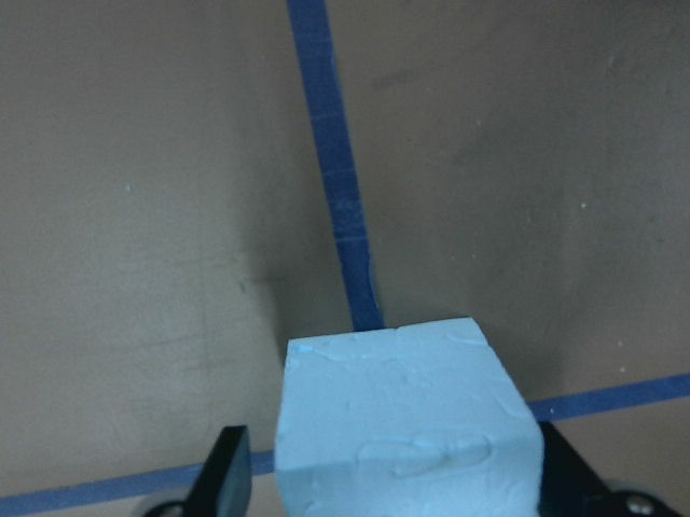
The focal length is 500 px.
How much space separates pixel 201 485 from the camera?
4.55 inches

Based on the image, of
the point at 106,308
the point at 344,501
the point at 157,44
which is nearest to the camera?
the point at 344,501

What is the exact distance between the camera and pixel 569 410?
0.179 meters

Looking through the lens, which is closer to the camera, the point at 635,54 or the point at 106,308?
the point at 635,54

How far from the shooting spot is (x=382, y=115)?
5.62 inches

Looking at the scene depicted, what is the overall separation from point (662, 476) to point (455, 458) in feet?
0.437

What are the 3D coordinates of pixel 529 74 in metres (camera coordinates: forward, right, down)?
(0.140, 0.051, -0.052)

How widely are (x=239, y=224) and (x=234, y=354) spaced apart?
4.5cm

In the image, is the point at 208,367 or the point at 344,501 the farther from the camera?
the point at 208,367

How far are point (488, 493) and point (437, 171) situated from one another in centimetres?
8.7

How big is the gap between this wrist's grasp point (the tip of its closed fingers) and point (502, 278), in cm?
6.4

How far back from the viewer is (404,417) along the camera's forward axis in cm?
11.9

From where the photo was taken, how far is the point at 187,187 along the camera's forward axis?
0.148m

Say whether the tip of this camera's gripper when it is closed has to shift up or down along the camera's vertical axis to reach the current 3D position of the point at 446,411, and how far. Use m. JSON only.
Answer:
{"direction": "up", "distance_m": 0.021}

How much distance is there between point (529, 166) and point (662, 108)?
41 millimetres

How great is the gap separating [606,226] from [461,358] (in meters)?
0.064

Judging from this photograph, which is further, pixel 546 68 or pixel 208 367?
pixel 208 367

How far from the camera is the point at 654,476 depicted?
191 millimetres

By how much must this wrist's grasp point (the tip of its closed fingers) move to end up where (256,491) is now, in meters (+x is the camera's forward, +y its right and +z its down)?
(0.026, -0.046, 0.029)

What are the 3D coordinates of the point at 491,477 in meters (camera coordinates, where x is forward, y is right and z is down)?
(0.111, 0.032, 0.049)

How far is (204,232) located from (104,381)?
65 mm

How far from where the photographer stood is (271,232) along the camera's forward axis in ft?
0.501

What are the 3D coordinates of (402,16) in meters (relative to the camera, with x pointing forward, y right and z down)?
(0.134, 0.015, -0.065)

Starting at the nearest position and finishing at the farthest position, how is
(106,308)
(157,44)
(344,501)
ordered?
(344,501) < (157,44) < (106,308)

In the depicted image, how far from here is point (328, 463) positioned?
10.9cm

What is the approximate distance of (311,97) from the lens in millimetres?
140

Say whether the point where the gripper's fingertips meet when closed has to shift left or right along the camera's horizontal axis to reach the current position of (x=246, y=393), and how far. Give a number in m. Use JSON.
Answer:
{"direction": "left", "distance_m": 0.046}
